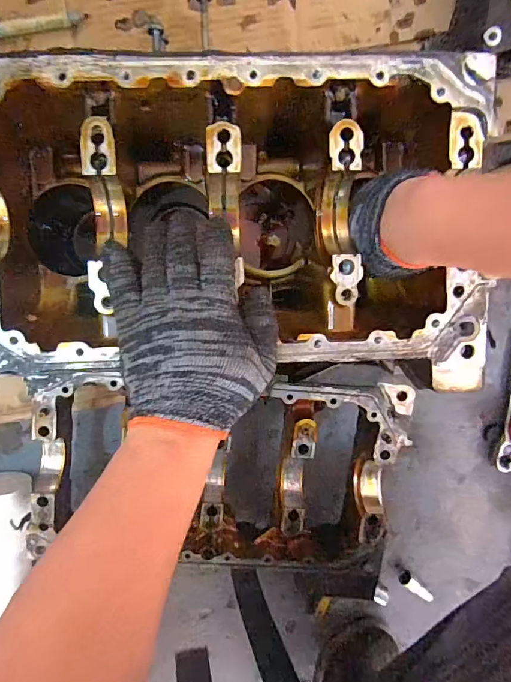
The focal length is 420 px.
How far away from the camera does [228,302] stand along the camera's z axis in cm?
30.0

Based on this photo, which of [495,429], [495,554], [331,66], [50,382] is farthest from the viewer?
[495,554]

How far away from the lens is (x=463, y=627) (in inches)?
17.92

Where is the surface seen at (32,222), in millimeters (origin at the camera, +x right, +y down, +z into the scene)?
(-204, -109, 367)

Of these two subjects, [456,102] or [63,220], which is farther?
[63,220]

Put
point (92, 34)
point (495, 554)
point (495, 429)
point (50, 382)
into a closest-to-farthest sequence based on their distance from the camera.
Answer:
1. point (50, 382)
2. point (92, 34)
3. point (495, 429)
4. point (495, 554)

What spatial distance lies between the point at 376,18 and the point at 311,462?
565mm

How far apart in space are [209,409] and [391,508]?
1.558ft

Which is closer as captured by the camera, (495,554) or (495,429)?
(495,429)

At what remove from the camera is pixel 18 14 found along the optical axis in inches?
18.12

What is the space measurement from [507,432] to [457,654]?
292 mm

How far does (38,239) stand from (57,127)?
0.331ft

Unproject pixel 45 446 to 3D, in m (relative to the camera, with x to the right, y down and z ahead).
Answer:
(-0.242, 0.120, 0.477)

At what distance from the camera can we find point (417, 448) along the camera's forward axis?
2.095 ft

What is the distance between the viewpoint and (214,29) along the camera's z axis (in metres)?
0.490

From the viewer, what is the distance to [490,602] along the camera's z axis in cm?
45.1

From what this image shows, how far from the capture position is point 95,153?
0.985 feet

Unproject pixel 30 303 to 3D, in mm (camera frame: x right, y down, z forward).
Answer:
(-202, -34, 364)

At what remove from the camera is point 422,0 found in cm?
50.2

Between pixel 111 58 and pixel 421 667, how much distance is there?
2.028 feet

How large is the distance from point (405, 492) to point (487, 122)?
518 millimetres

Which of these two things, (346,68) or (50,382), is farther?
(50,382)

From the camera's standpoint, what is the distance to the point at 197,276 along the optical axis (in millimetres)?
302
